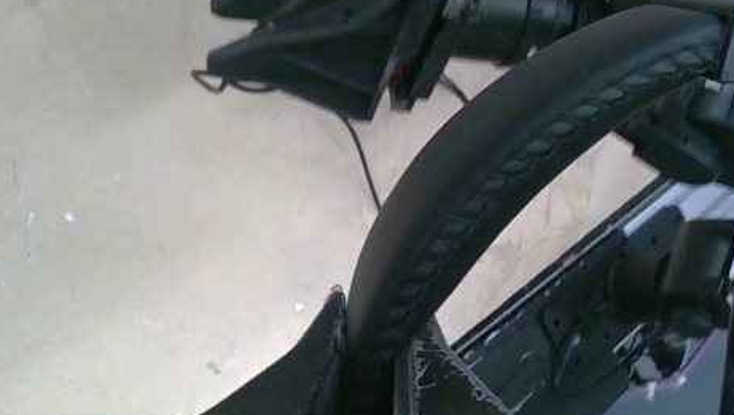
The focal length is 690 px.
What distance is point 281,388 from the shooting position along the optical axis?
9.4cm

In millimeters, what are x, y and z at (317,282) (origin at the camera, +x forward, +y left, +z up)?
(516, 35, -55)

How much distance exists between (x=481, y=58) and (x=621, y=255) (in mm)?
366

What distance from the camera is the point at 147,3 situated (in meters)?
0.485

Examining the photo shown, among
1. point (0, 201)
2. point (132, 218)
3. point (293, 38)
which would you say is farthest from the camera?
point (132, 218)

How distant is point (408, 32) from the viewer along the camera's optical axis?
28.1cm

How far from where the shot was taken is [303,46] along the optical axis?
0.999ft

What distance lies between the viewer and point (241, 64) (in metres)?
0.316

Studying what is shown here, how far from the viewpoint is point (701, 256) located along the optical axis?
49.9 cm

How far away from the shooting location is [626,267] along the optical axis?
596 mm

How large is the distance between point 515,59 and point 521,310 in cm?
31.5

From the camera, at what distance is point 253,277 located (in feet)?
1.634

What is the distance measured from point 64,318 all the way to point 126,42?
18.8 centimetres

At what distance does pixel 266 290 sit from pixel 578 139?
42.8 centimetres

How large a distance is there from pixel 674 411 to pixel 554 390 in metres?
0.148

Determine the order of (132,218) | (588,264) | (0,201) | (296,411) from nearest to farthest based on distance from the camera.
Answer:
(296,411)
(0,201)
(132,218)
(588,264)

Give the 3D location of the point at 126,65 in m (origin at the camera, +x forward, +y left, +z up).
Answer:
(0.477, 0.162, 0.097)

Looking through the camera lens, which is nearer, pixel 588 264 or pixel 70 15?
pixel 70 15

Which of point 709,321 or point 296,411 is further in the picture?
point 709,321

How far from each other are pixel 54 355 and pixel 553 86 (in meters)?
0.430

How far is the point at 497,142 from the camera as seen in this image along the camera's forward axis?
91 mm

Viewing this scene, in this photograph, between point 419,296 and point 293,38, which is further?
point 293,38

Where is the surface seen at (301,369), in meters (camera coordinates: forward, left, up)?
(0.102, 0.009, -0.024)
